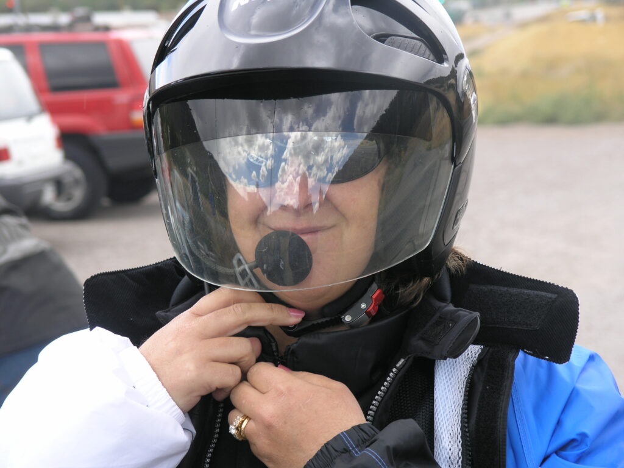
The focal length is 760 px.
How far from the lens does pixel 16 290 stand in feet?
8.64

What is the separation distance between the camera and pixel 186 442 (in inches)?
54.0

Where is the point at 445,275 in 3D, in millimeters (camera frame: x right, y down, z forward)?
(288, 90, 1629)

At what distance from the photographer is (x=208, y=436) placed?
4.97ft

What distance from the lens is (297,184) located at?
4.40ft

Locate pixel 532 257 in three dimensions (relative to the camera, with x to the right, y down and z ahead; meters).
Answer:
(1.76, 0.19, 6.05)

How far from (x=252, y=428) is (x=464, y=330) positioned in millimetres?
427

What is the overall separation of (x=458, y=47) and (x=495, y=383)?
696 millimetres

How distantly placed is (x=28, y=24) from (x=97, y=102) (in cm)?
186

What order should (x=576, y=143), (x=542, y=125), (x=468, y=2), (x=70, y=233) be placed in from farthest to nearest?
(x=468, y=2) > (x=542, y=125) > (x=576, y=143) > (x=70, y=233)

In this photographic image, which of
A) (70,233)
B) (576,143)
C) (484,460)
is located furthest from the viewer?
(576,143)

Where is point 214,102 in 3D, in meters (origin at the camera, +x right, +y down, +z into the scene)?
(-0.18, -0.25, 1.41)

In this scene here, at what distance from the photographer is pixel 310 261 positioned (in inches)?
54.0

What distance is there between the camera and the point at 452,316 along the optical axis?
4.78 feet

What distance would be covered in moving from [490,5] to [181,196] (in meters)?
18.3

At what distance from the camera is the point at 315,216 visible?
1.36 m

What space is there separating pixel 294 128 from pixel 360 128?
4.8 inches

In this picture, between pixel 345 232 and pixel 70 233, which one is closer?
pixel 345 232

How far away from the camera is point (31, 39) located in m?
8.05

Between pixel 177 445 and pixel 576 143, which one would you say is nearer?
pixel 177 445

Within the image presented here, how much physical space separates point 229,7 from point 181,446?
0.83 meters

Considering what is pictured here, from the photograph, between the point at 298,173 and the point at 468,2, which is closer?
the point at 298,173

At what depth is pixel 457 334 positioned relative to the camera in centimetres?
140
